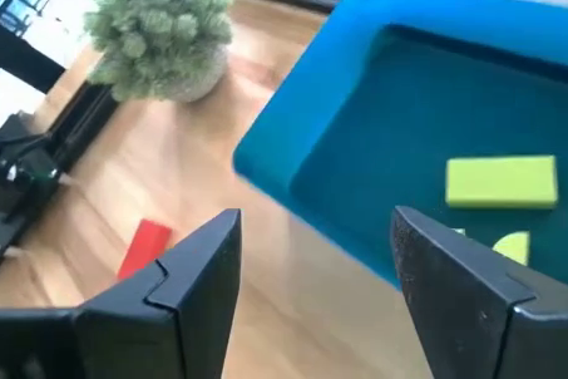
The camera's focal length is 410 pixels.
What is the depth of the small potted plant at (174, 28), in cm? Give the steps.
Physical size ≈ 13.1 cm
Edge pixels: (84, 28), (231, 28)
Size in pixels = 231 − 84 = 147 px
Depth = focal length × physical size / size in pixels = 410 × 13.1 / 147 = 36.5 cm
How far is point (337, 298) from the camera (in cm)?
28.6
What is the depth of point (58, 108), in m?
0.577
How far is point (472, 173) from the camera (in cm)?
26.2
